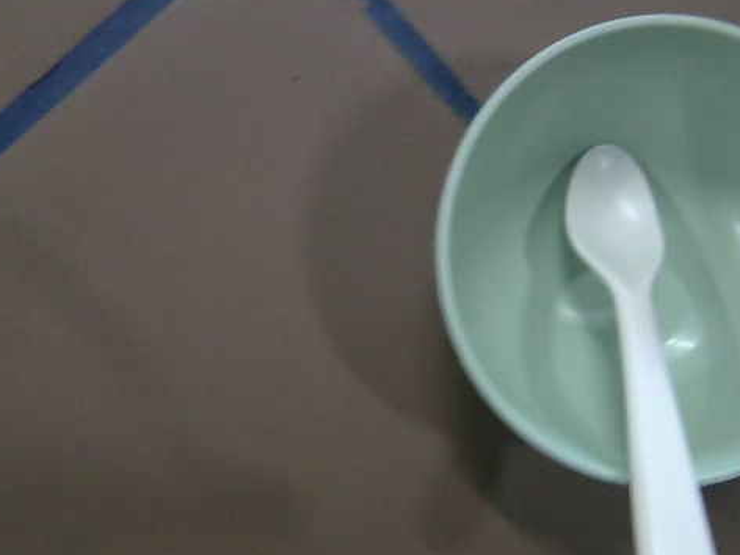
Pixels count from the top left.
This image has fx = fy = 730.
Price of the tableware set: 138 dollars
Q: Depth of the spoon at (x=646, y=378) from the viewer?
A: 214 mm
Q: Using depth, how far is the spot at (x=246, y=267) from the spot at (x=725, y=433)?
A: 160 mm
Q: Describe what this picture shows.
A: A pale green bowl with a white spoon in it sits on a brownish surface marked with strips of blue tape.
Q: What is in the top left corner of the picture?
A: It is a strip of blue tape on the brownish surface.
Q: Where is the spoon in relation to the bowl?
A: The spoon is resting in the bowl, with its handle sticking out over the rim.
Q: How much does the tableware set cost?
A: The tableware set costs 138 dollars.
Q: Depth reading at the spot at (x=725, y=433)?
A: 218 mm
